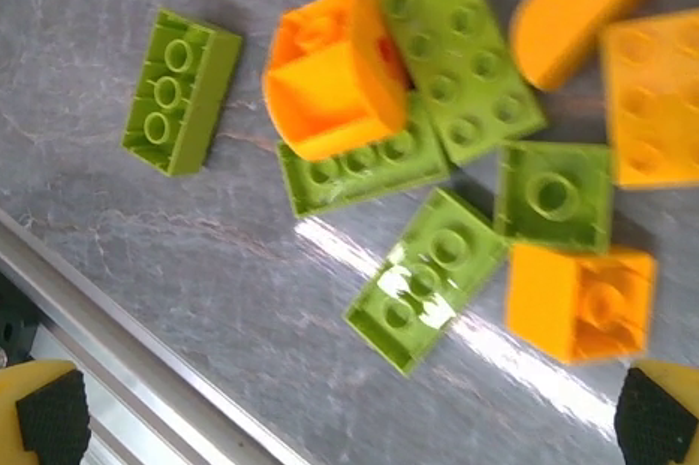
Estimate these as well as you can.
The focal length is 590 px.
> Does moving the orange cube located at column 580, row 307 leftward, as the camera sees it, eat into the gap between it and the green brick located at column 190, row 59?
Yes
> With left and right reversed by mistake, which of the orange brick located at column 669, row 82 or the green brick located at column 190, row 59 would be picked as 'the one on the right'?
The green brick
> For a grab at the centre of this view, which way would the grab be too far relative to the orange cube located at column 580, row 307, left or right?
Left
